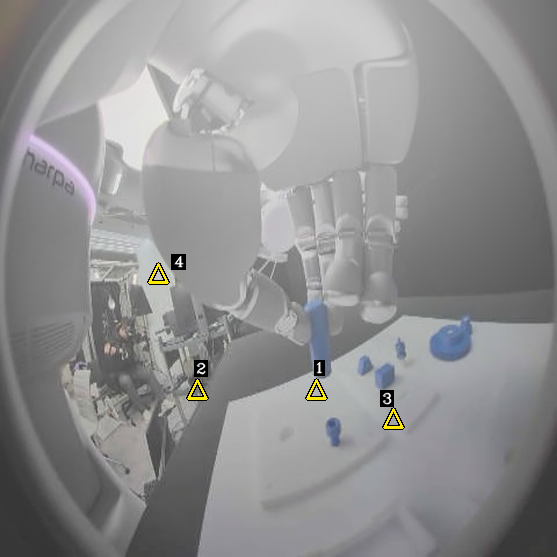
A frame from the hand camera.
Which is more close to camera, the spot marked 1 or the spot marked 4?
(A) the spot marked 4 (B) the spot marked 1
B
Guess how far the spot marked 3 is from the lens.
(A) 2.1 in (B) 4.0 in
B
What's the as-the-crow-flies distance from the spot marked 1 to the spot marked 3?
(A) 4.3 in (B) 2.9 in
A
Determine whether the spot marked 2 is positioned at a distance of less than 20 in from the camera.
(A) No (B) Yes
A
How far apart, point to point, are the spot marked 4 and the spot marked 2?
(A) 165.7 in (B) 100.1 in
B
